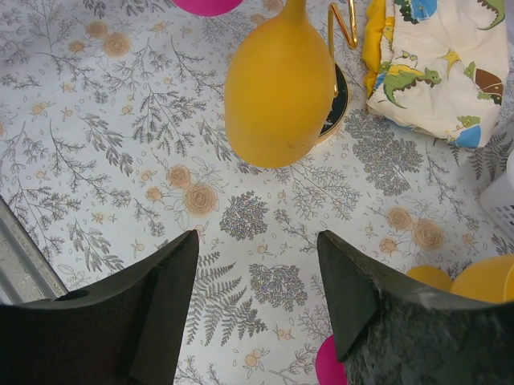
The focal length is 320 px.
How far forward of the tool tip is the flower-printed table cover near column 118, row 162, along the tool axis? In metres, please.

It's 0.205 m.

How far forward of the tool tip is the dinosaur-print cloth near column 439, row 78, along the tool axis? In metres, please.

It's 0.282 m.

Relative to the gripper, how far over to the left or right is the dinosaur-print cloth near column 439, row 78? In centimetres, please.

22.4 cm right, roughly.

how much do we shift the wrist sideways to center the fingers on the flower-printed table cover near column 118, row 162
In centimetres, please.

Should be 17.9 cm left.

